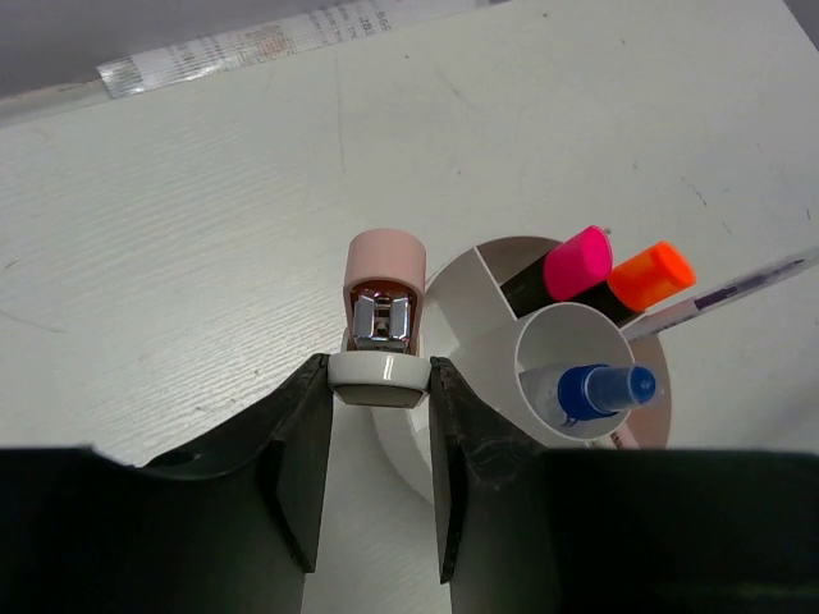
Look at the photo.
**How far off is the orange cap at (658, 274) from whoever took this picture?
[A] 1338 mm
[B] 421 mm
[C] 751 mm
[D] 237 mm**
[D]

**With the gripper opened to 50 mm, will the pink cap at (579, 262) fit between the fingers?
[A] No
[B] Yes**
[B]

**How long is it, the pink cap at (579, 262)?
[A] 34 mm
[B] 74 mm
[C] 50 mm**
[A]

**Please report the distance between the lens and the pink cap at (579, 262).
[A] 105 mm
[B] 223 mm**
[B]

